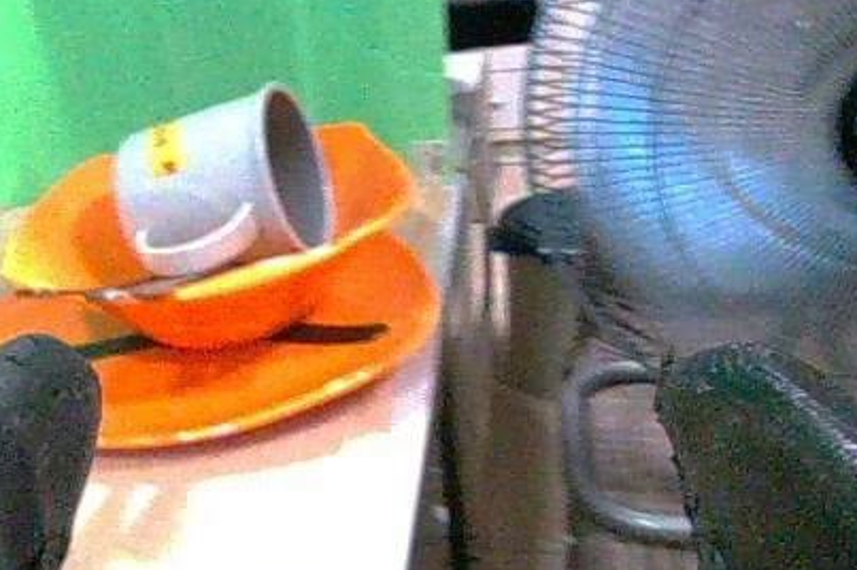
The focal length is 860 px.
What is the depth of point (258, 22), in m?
0.513
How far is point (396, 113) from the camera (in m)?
0.518
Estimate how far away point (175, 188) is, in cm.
36.9
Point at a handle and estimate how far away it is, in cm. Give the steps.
Position in the image: (226, 241)
Endpoints: (139, 259), (259, 228)
Apparent span = √((259 − 139)² + (259 − 228)²) = 124 px
Real span ≈ 5.1 cm
Distance = focal length × real span ÷ apparent span = 860 × 5.1 ÷ 124 = 35.4 cm
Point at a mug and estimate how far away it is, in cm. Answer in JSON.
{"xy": [226, 183], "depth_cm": 35.8}
